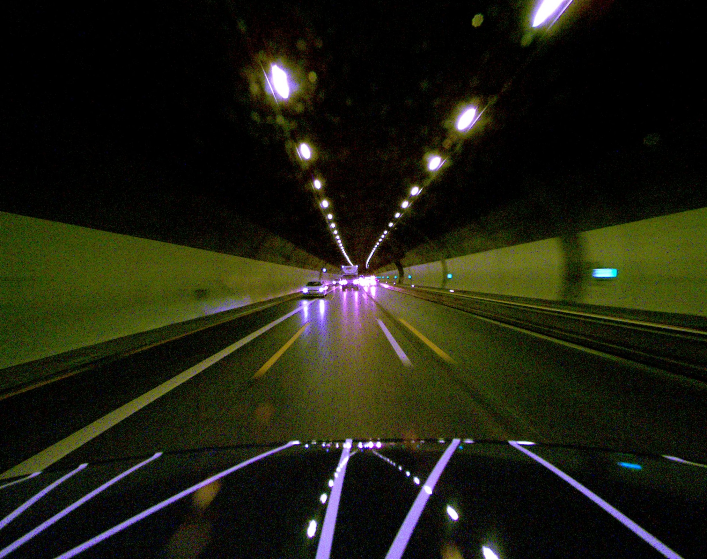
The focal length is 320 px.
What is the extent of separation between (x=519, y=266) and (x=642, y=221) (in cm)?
845

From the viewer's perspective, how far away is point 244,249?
1890 centimetres

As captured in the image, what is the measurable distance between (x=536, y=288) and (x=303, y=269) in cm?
3018

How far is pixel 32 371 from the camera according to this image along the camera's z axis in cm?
616

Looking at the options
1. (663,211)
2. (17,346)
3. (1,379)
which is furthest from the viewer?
(663,211)

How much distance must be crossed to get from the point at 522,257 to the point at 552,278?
118 inches

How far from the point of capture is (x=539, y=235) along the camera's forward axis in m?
16.3

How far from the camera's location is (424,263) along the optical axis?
43.5 metres

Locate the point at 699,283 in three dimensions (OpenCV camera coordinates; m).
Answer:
(9.93, 0.12, 9.23)

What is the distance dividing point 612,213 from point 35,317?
1722 cm

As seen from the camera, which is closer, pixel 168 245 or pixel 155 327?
pixel 155 327

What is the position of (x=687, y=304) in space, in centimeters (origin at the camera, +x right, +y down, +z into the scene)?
(980, 74, 943)

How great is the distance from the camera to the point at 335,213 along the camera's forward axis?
2926 centimetres

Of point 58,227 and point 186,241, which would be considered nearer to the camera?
point 58,227

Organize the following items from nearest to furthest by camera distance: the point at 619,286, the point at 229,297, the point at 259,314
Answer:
the point at 619,286, the point at 259,314, the point at 229,297

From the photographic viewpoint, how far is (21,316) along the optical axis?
21.3 ft

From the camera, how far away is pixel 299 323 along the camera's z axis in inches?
472

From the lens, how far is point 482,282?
24.4 metres

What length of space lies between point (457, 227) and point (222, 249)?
56.7 feet

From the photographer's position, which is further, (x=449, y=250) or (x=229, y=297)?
(x=449, y=250)

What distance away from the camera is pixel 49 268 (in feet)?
23.3

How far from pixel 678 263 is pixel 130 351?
1569 centimetres

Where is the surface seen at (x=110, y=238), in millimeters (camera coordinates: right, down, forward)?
(-6671, -1135, 8666)
